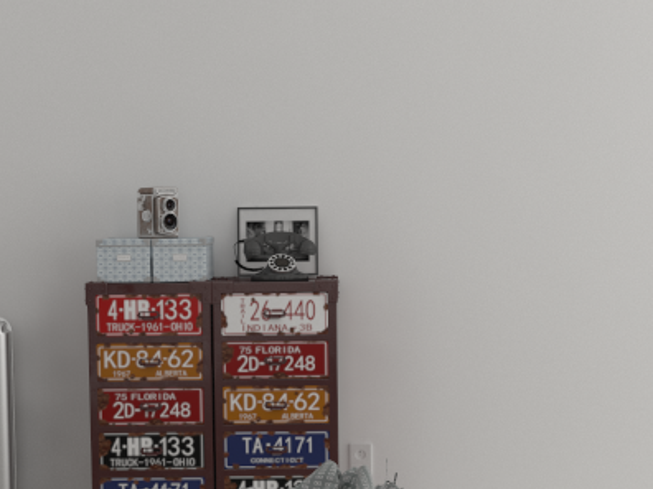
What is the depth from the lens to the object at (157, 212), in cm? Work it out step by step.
Edge pixels: (157, 187), (157, 237)
True size across the line of sight ≈ 15.5 cm
Size in the image = 237 - 187 = 50 px
Focal length ≈ 1460 px
Depth = focal length * true size / size in the image = 1460 * 15.5 / 50 = 452.6 cm
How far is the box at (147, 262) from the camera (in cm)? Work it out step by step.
Edge pixels: (96, 259), (212, 259)
True size across the line of sight ≈ 35.4 cm
Size in the image = 212 - 96 = 116 px
Depth = focal length * true size / size in the image = 1460 * 35.4 / 116 = 445.6 cm
